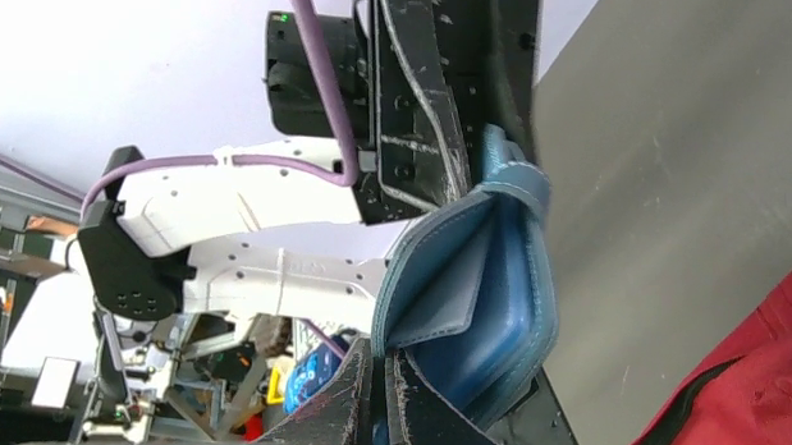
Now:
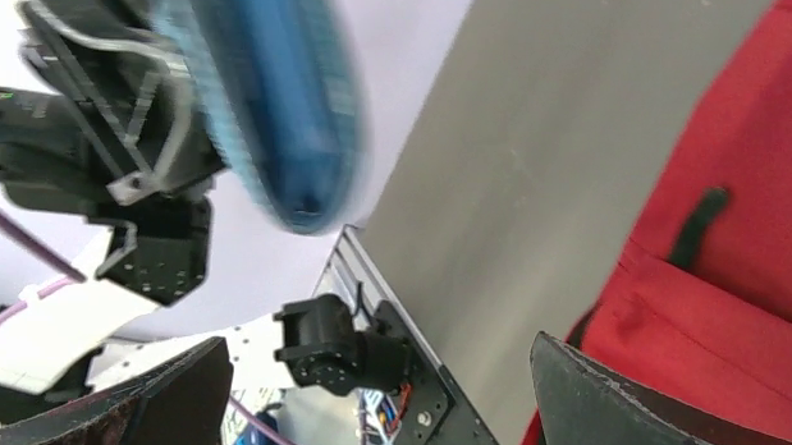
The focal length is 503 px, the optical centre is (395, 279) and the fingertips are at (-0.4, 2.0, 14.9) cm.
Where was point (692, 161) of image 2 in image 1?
out of view
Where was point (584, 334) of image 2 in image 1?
[703, 388]
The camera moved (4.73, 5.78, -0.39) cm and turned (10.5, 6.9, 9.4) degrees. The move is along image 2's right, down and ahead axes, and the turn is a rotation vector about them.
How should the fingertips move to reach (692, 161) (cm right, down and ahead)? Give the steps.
Match in image 1: out of view, so can't triangulate
Depth ≈ 29.5 cm
Right of the camera ≈ 17.7 cm
Down from the camera ≈ -7.0 cm
Offset = (right, down, depth) − fingertips = (17.7, -7.0, 29.5) − (-0.4, 2.0, 14.9) = (18.1, -9.0, 14.6) cm
If I closed now, would that point be between the fingertips? no
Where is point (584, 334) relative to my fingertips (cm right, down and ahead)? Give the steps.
Match in image 1: (703, 388)
Lens distortion: small
Corrected for the turn = (703, 388) rotated by (-10.5, -6.9, -9.4) degrees = (658, 431)
Disparity in y = 431 − 334 = 97 px
Pixels from centre = 431 − 279 = 152 px
Depth = (focal length × move down − pixels from centre × move ahead) / disparity = (503 × 5.78 − 152 × (-0.39)) / 97 = (2907.34 − (-59.28)) / 97 = 2966.62 / 97 = 30.6 cm
Right of the camera = (x − centre x) × depth / focal length = (584 − 395) × 30.6 / 503 = 11.5 cm
Down from the camera = (y − centre y) × depth / focal length = (334 − 279) × 30.6 / 503 = 3.3 cm
Offset = (right, down, depth) − fingertips = (11.5, 3.3, 30.6) − (-0.4, 2.0, 14.9) = (11.9, 1.3, 15.7) cm
If I closed now, would that point be between the fingertips? no
